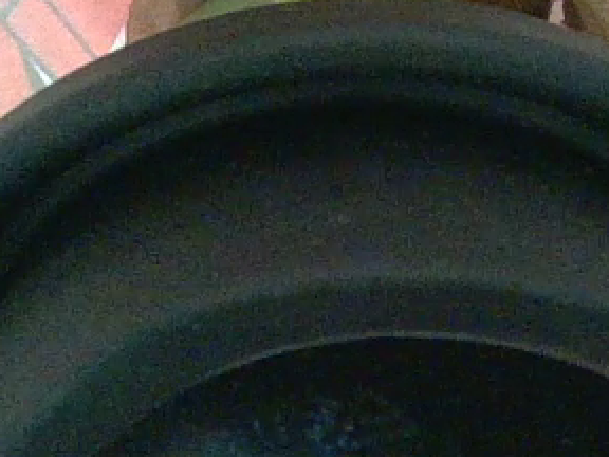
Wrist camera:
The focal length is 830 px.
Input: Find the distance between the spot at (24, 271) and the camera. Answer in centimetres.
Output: 8 cm.
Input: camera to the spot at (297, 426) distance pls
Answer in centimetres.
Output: 8 cm.
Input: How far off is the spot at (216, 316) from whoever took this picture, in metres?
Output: 0.06 m.
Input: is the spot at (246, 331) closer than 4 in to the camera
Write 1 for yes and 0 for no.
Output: 1
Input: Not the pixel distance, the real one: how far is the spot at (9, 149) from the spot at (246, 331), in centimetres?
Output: 3 cm.
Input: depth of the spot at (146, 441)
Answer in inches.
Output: 3 in.
